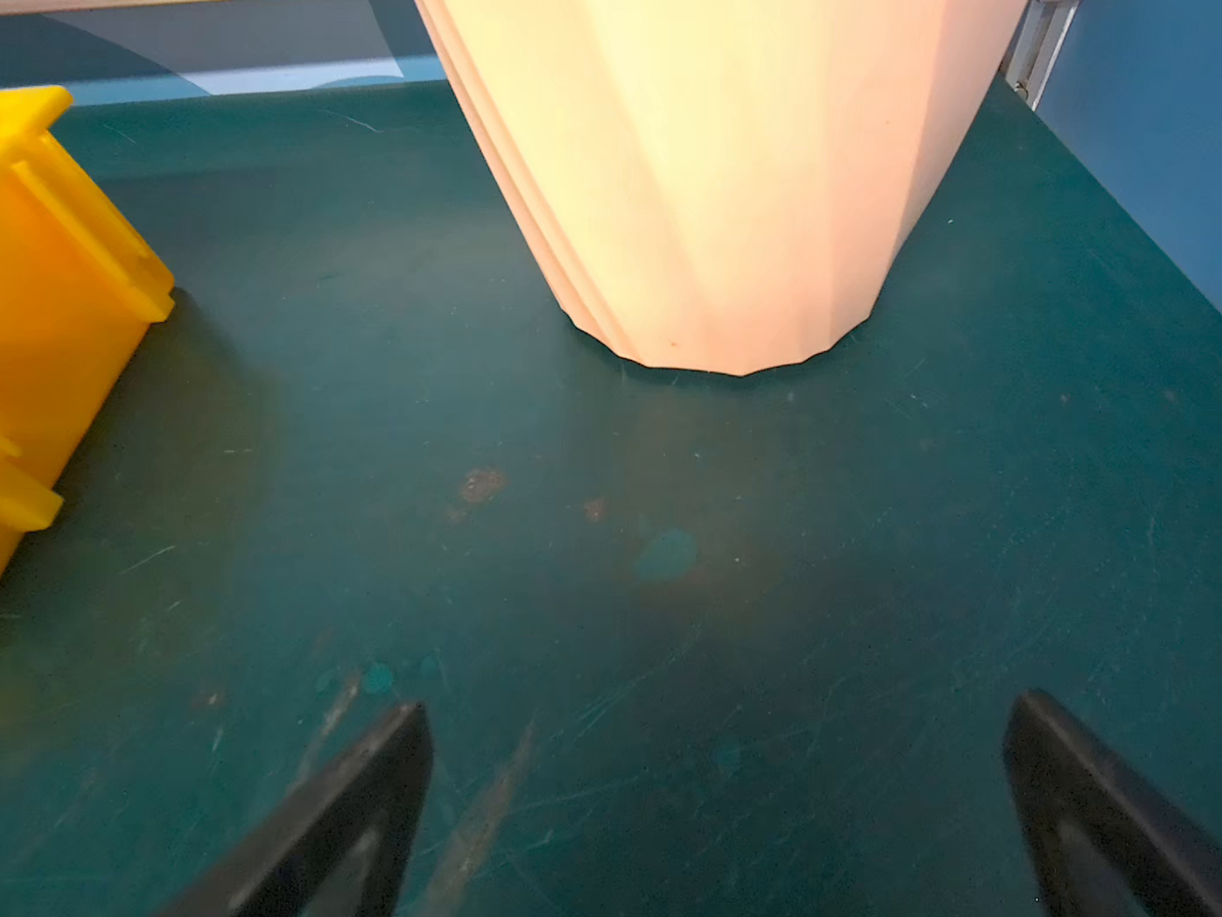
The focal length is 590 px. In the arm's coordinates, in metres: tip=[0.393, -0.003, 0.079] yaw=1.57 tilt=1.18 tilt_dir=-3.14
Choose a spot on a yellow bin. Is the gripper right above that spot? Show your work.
Yellow bin: pixel (10, 283)
Where the gripper would land: (711, 834)
Gap right in the image ≈ -0.229 m
Gap up in the image ≈ 0.130 m
Image right, in the arm's axes = (cos(yaw), sin(yaw)) = (cos(1.57), sin(1.57)) = (0.001, 1.000)
Image up, in the arm's axes = (-sin(yaw), cos(yaw)) = (-1.000, 0.001)
Move = gap right · image right + gap up · image up = -0.229 · (0.001, 1.000) + 0.130 · (-1.000, 0.001) = (-0.130, -0.229) m
New position = tip + move = (0.393, -0.003) + (-0.130, -0.229) = (0.263, -0.232) m
Distance to move = √((-0.130)² + (-0.229)²) = 0.263 m
Lined up (within 0.02 m)? 0.263 ≥ 0.02, so no
